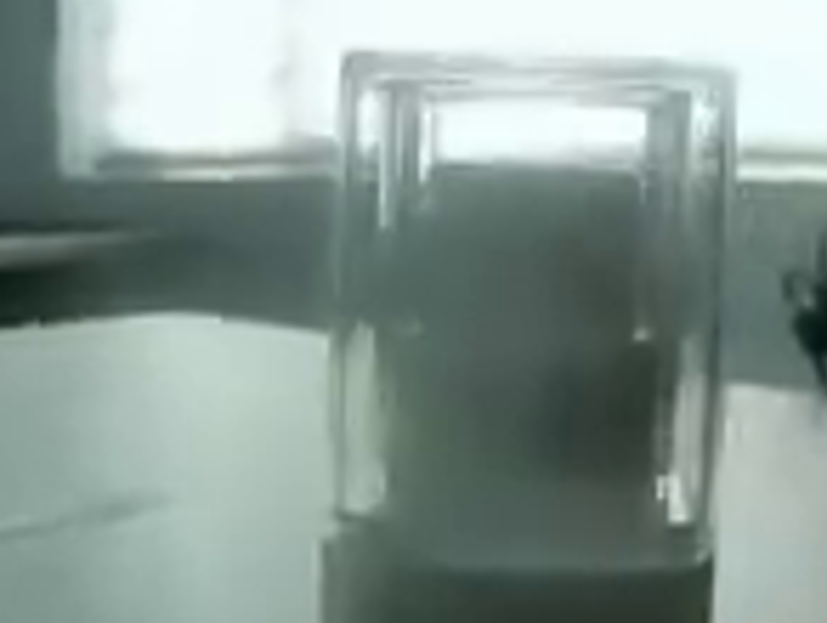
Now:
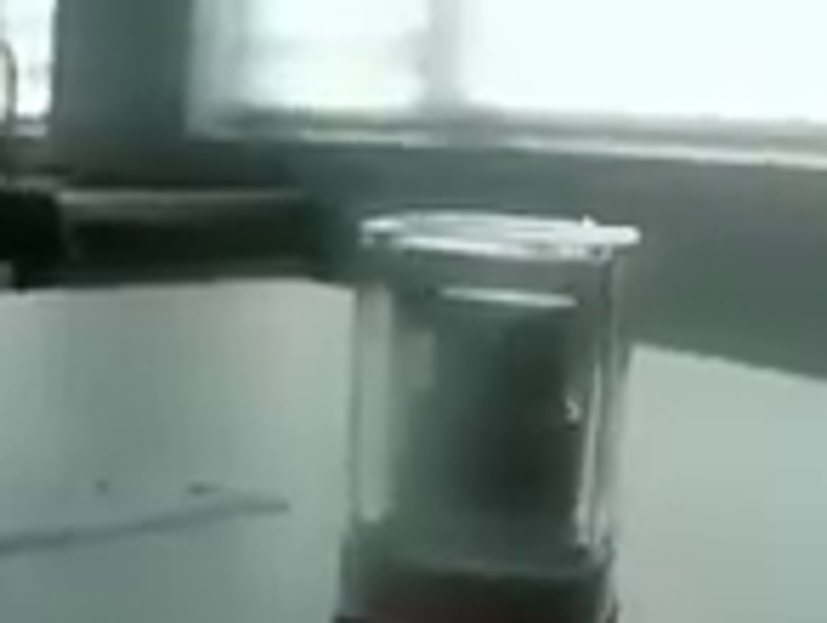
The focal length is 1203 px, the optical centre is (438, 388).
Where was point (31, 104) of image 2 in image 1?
out of view
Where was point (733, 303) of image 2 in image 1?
hidden
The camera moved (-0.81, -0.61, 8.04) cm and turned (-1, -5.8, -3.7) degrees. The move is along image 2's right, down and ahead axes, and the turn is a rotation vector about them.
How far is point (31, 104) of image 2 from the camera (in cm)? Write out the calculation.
In image 1: out of view, so can't triangulate
Depth ≈ 265.6 cm
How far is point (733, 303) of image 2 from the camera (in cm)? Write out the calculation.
In image 1: hidden, so can't triangulate
Depth ≈ 130.2 cm
